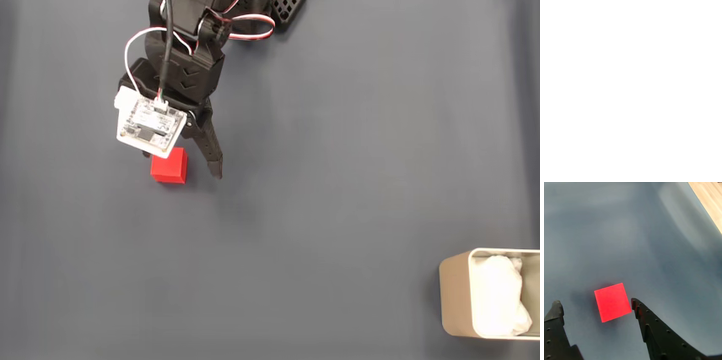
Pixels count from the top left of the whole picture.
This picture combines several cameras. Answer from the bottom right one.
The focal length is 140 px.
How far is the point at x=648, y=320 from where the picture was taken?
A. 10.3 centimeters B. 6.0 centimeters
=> A
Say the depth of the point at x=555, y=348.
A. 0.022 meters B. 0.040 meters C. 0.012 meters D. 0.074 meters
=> D
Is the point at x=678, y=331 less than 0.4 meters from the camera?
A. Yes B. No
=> A
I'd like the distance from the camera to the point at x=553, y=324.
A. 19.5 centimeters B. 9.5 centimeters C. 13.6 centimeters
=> B
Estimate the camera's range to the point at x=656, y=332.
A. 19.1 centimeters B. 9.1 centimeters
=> B
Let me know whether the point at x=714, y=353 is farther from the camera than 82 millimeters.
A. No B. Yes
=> B
